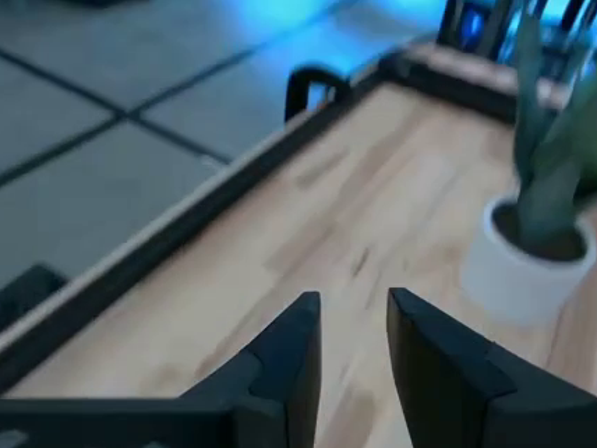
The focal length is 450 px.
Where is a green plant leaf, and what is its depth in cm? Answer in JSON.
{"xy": [533, 120], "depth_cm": 33.9}
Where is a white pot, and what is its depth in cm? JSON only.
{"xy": [518, 284], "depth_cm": 35.9}
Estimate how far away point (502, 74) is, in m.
0.760
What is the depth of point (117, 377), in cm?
33.2
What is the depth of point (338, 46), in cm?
306.0
